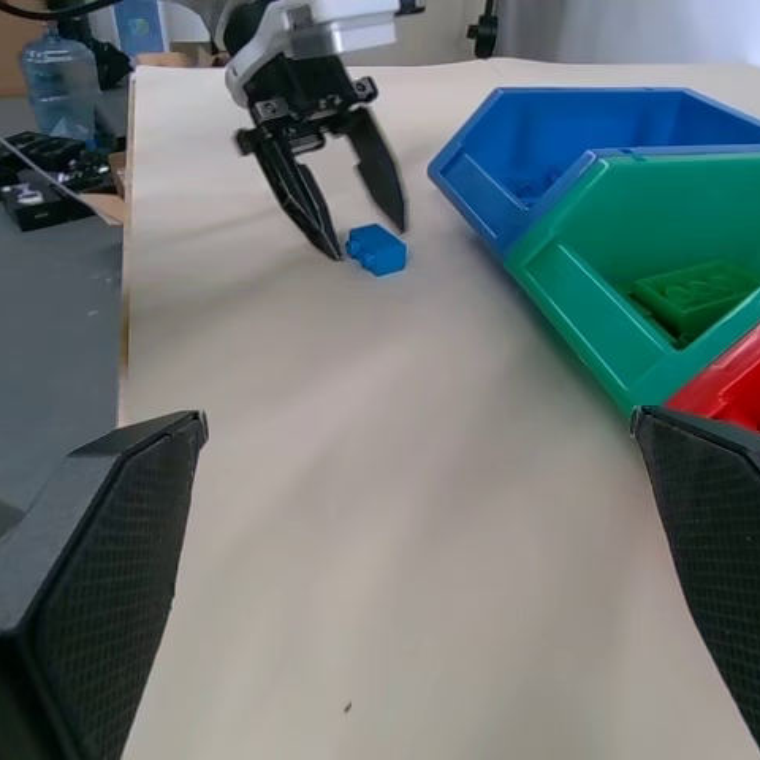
The breadth of the block is about 2.6 centimetres.
The object referred to as the block is roughly 3.7 centimetres long.
